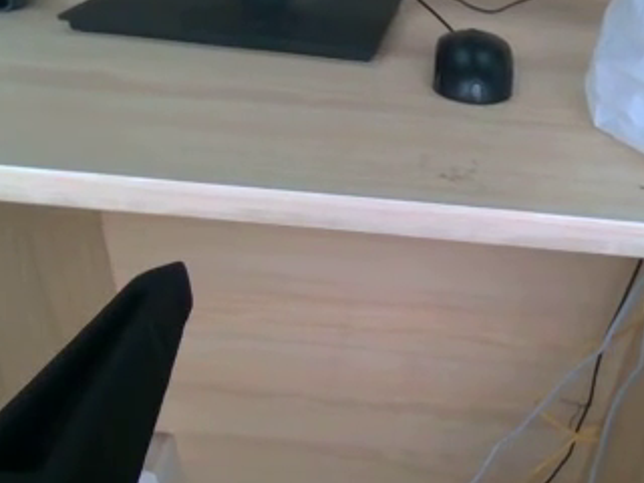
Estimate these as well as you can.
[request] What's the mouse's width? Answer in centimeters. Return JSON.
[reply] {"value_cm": 4.6}
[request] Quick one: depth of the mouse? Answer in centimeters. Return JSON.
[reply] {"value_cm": 39.4}
